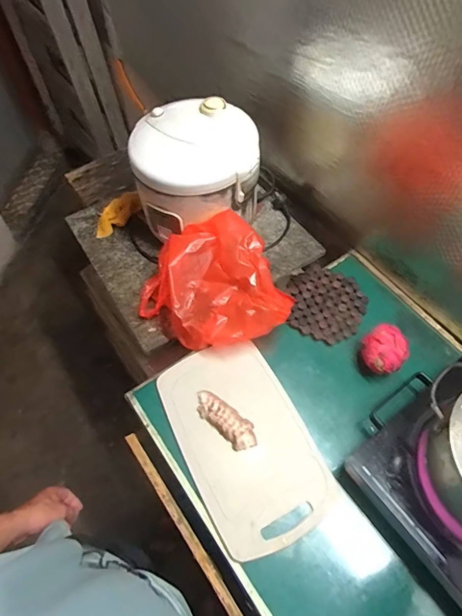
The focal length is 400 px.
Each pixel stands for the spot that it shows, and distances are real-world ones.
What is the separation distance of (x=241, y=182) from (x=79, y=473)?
1262 millimetres

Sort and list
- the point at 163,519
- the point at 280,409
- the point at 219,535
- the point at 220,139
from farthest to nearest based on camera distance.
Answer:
the point at 163,519 → the point at 220,139 → the point at 280,409 → the point at 219,535

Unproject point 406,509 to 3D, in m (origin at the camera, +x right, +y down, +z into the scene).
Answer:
(0.254, 0.293, 0.576)

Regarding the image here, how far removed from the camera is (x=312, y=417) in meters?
0.719

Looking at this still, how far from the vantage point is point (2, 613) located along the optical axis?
25.4 centimetres

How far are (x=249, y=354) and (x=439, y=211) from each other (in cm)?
43.2

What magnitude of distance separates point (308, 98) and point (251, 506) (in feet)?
2.591

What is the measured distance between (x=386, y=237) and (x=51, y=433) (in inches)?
55.51

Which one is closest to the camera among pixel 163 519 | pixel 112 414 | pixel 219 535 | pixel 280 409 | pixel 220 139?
pixel 219 535

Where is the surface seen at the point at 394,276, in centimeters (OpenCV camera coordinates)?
(35.6, -6.8, 86.0)

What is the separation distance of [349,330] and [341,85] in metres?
0.465

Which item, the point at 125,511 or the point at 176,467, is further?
the point at 125,511

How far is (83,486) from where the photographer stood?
1.444 m

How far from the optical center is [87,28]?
1425 millimetres

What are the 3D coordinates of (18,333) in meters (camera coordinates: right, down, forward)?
(-0.931, 0.113, 1.734)

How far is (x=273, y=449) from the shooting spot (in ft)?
2.222

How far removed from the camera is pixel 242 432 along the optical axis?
669mm

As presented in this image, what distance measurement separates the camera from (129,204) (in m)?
0.955

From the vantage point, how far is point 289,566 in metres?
0.597

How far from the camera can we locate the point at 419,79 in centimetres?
60.7

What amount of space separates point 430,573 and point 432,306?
483 mm

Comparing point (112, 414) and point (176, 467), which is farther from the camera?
point (112, 414)
